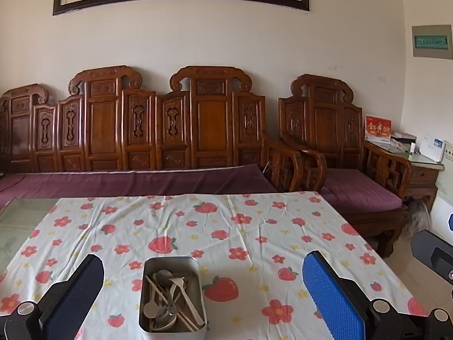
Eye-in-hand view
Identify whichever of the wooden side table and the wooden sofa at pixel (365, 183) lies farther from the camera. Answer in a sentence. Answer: I'd go with the wooden sofa.
